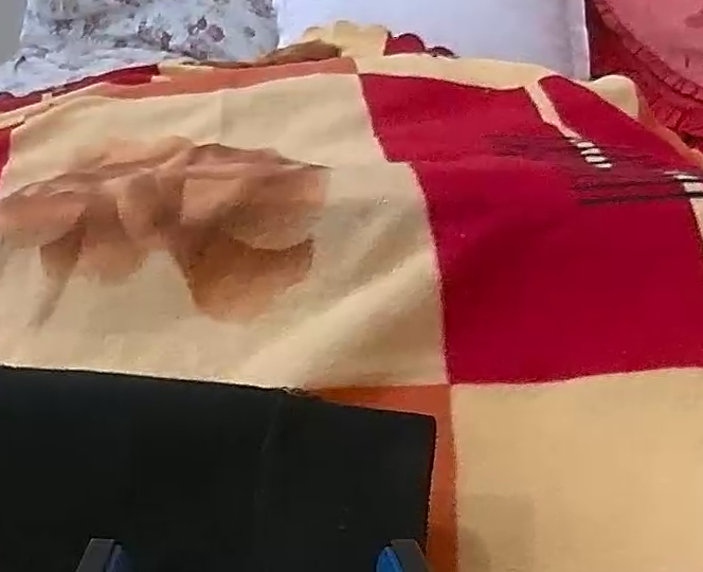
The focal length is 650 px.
Tell me which of the spot at pixel (475, 328) and the spot at pixel (370, 94) is more distant from the lens. Answer in JSON.
Answer:
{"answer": "spot at pixel (370, 94)"}
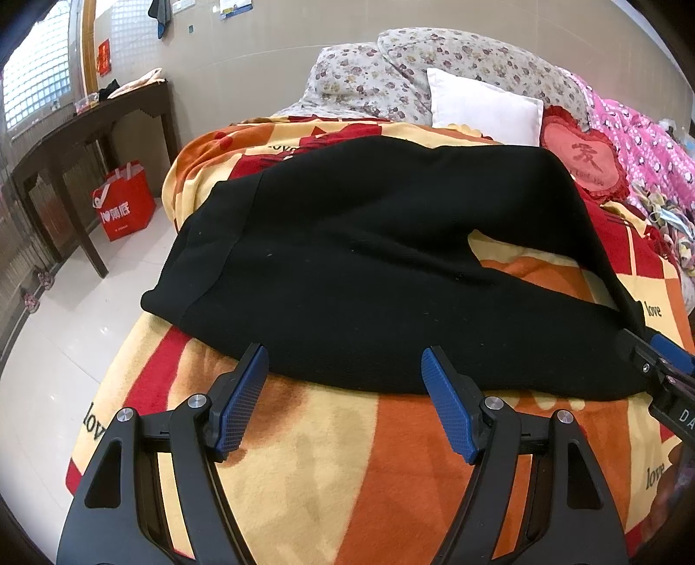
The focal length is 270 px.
Tell me which of the spot at pixel (236, 384) and the spot at pixel (487, 182) is more distant from the lens. Answer in JSON.
Answer:
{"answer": "spot at pixel (487, 182)"}
